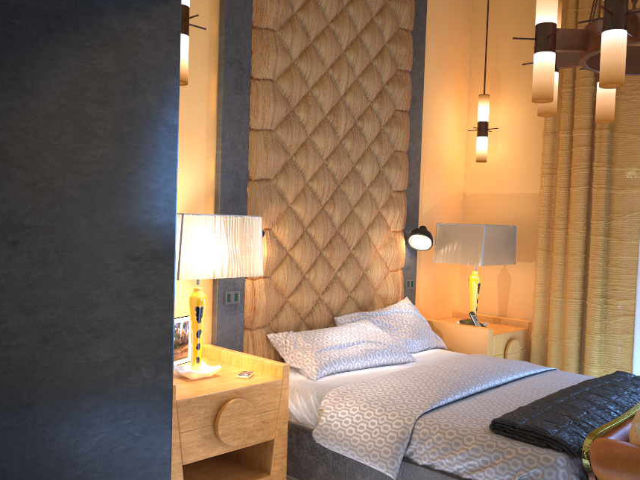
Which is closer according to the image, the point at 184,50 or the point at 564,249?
the point at 184,50

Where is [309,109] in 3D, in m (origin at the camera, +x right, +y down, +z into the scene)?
(-0.06, -0.81, 4.14)

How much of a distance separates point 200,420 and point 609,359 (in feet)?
10.1

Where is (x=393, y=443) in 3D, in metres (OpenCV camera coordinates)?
(0.33, 0.93, 2.98)

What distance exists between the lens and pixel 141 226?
205cm

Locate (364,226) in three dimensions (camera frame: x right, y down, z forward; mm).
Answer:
(312, -96, 4605)

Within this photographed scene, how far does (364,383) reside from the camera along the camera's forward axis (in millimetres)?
3472

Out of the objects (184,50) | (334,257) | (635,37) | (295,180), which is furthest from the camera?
(334,257)

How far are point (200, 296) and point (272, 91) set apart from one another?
138cm

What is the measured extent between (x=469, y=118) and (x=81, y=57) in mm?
4200

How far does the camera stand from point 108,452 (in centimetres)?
200

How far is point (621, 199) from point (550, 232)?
1.86 ft

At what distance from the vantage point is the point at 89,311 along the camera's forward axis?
1938 mm

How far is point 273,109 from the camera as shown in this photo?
3911 mm

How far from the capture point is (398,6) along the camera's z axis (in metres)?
4.73

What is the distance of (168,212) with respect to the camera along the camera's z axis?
211 centimetres

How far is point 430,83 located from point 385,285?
5.45 feet

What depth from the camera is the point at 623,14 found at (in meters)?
2.40

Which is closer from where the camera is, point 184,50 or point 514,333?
point 184,50

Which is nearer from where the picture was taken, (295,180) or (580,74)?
(295,180)

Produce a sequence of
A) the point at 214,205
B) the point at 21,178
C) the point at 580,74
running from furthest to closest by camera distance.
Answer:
the point at 580,74, the point at 214,205, the point at 21,178

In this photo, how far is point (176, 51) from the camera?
2.11 metres

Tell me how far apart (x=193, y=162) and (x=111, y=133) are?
170cm
